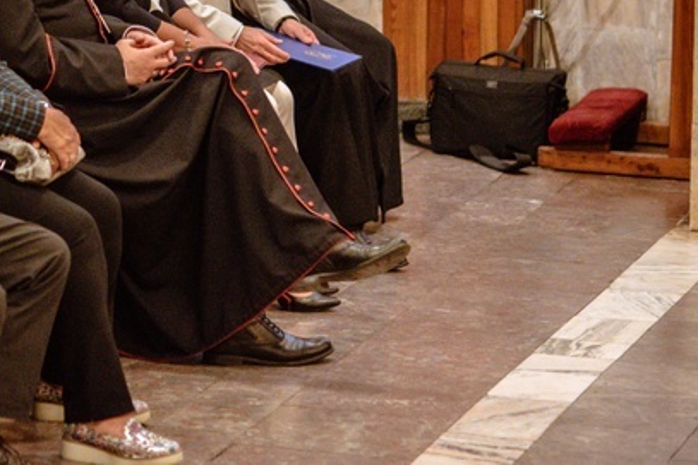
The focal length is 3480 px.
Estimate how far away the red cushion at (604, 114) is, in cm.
1116.6
